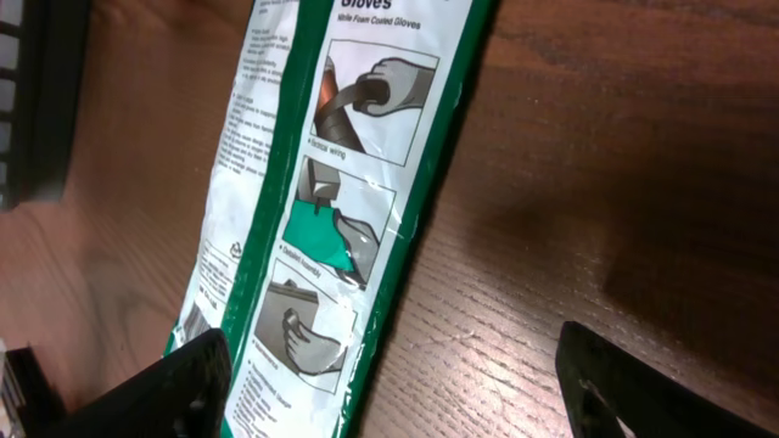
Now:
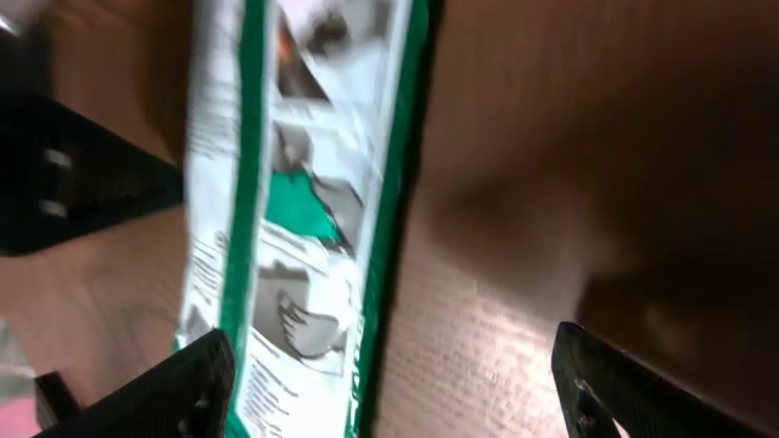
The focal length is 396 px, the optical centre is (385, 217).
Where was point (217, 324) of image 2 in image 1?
[219, 327]
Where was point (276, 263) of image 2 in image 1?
[289, 282]
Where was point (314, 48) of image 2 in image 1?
[358, 104]
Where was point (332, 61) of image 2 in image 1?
[372, 118]
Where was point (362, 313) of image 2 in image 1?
[362, 340]
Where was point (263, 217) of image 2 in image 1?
[282, 237]
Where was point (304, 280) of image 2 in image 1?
[314, 302]
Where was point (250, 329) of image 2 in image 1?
[251, 337]
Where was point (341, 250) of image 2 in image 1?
[353, 282]
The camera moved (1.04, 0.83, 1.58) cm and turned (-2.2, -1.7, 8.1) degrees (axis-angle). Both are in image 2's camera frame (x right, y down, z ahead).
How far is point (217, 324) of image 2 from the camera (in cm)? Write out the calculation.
Match in image 1: (219, 327)
Lens distortion: small
With the camera's turn undone = (219, 327) rotated by (2.2, 1.7, -8.1) degrees = (250, 331)
Shift in x = 250 - 217 = 33 px
Pixels from centre = 250 - 385 = -135 px
Depth = (focal length * move right - pixels from centre * move ahead) / shift = (396 * 1.04 - (-135) * 1.58) / 33 = (411.84 - (-213.3)) / 33 = 625.14 / 33 = 18.9 cm
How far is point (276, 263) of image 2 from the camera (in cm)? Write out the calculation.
Match in image 1: (289, 282)
Lens distortion: small
With the camera's turn undone = (289, 282) rotated by (2.2, 1.7, -8.1) degrees = (311, 278)
Shift in x = 311 - 276 = 35 px
Pixels from centre = 311 - 385 = -74 px
Depth = (focal length * move right - pixels from centre * move ahead) / shift = (396 * 1.04 - (-74) * 1.58) / 35 = (411.84 - (-116.92)) / 35 = 528.76 / 35 = 15.1 cm
